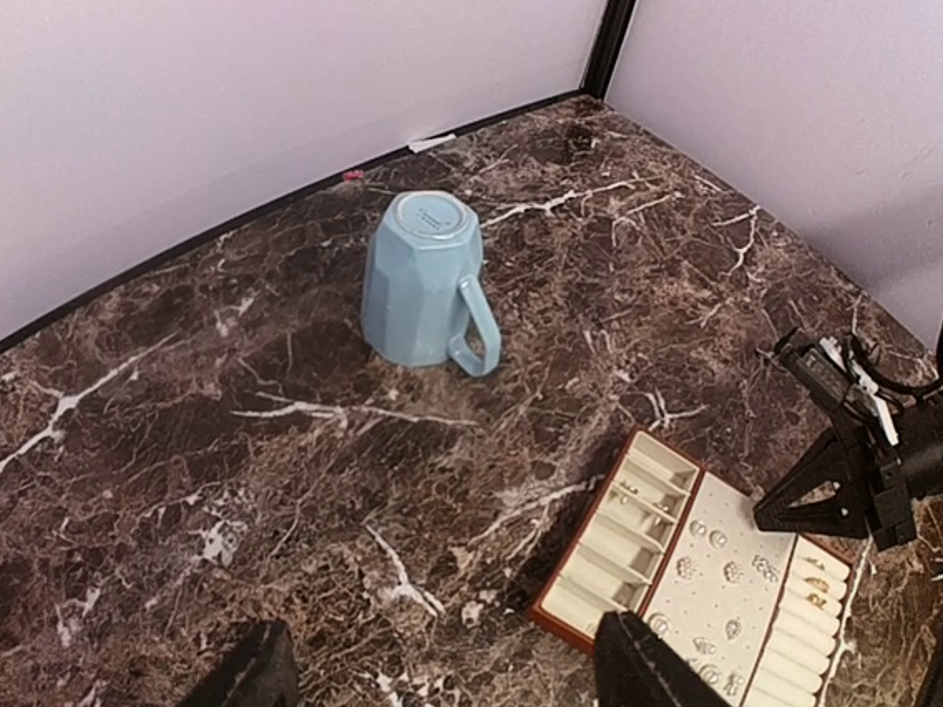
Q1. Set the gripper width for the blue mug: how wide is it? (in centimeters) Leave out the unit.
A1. 7.7

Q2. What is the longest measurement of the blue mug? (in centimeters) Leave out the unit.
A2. 12.4

